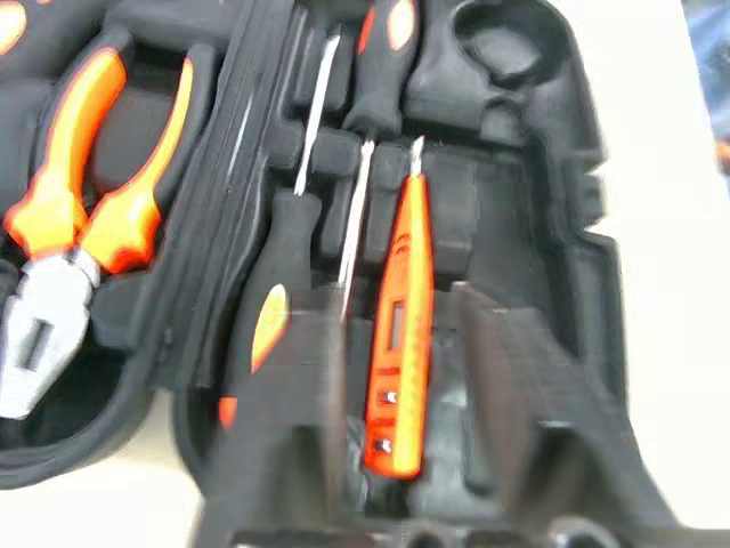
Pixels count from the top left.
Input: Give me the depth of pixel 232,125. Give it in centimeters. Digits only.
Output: 16.3
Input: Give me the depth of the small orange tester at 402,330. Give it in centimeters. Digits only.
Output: 14.5
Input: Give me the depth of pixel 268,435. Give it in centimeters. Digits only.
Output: 7.4
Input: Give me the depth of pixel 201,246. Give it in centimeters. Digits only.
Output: 14.2
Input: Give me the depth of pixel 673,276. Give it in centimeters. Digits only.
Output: 19.8
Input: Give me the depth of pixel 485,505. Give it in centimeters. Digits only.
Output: 12.8
